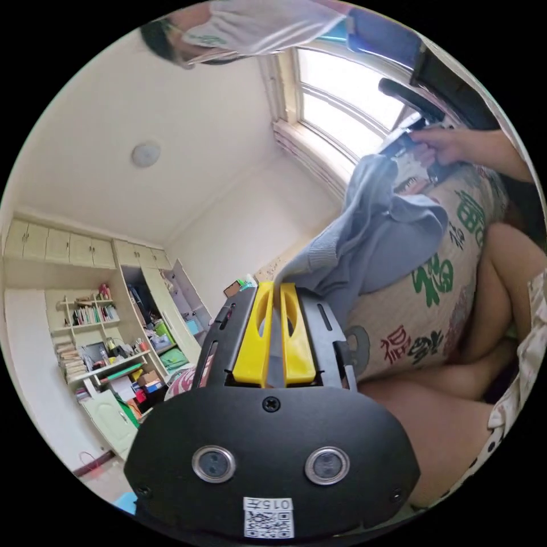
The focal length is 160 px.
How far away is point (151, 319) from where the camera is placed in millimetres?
2094

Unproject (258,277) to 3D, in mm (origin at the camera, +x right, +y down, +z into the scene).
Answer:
(-305, -34, 2731)

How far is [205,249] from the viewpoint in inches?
118.51

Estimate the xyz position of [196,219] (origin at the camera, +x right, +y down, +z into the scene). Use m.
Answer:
(-1.718, -1.290, 3.064)

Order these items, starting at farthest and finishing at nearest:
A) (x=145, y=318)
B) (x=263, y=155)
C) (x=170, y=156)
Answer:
(x=263, y=155) > (x=145, y=318) > (x=170, y=156)

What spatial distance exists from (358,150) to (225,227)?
261.9cm

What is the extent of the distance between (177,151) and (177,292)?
2.620 metres

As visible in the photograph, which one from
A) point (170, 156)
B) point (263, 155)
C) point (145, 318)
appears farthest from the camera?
point (263, 155)

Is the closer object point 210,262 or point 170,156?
point 170,156

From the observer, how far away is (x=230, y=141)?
6.594 ft

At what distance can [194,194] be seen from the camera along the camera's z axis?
102.48 inches

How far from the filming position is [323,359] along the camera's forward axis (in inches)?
2.62

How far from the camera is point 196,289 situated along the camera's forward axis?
3.035 meters

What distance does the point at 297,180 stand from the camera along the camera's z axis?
2.705 meters

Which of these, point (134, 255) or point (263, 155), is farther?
point (263, 155)

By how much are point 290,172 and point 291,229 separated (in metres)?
1.212

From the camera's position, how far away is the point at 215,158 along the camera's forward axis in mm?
2161

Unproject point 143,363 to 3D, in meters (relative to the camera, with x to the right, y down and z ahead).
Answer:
(-1.724, 1.086, 1.485)

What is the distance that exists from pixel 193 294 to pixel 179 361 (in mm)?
1382

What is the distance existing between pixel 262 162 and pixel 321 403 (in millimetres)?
3703

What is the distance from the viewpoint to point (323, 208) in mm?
2638

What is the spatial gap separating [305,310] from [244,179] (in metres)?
3.542

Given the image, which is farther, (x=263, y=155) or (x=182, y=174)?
(x=263, y=155)
